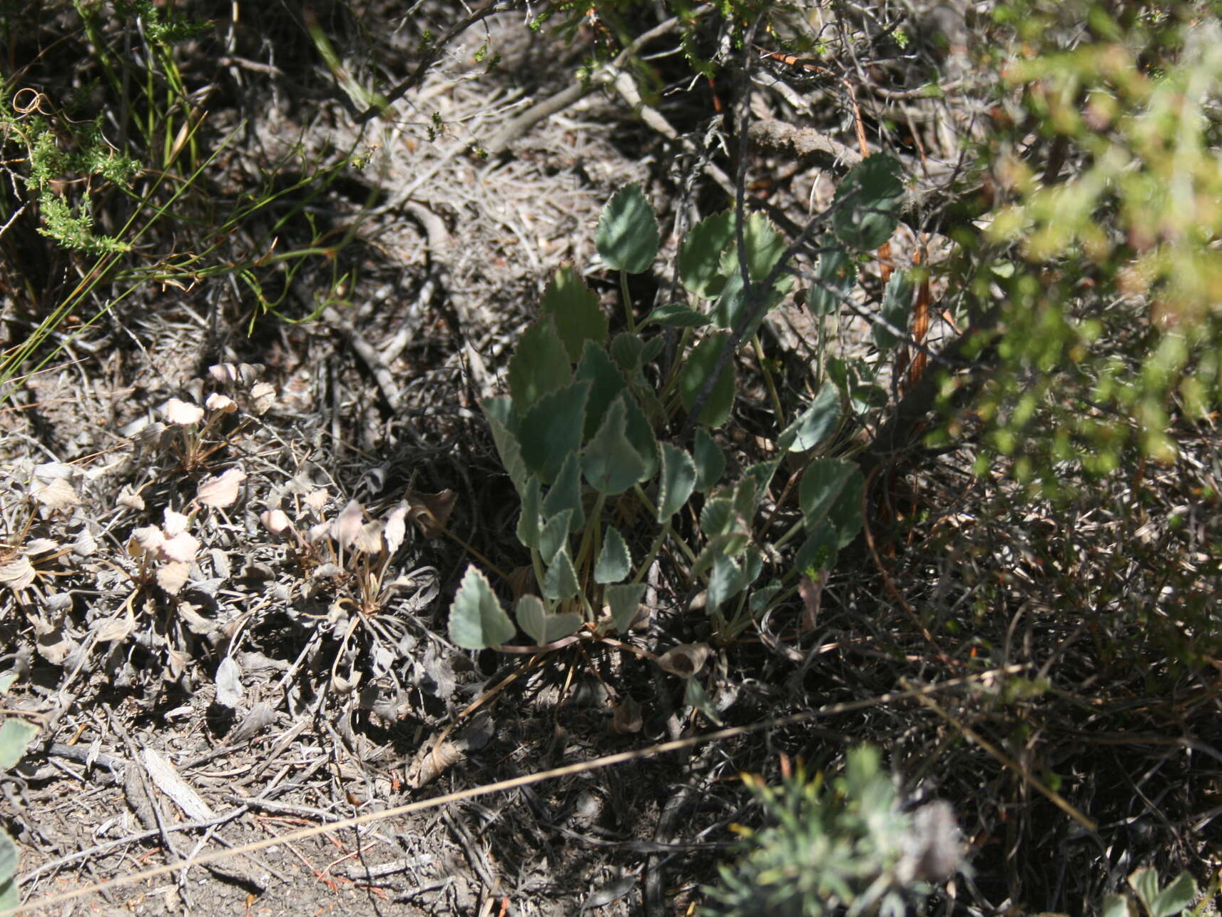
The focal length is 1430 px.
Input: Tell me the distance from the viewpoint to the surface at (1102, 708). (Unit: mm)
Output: ~647 mm
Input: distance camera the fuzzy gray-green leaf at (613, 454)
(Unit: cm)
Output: ~63.4 cm
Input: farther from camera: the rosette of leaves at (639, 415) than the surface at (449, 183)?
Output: no
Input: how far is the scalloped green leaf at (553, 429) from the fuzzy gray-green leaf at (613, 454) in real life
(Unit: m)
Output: ~0.031 m
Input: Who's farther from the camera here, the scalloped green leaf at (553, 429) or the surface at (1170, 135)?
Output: the scalloped green leaf at (553, 429)
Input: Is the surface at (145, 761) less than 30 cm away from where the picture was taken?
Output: no
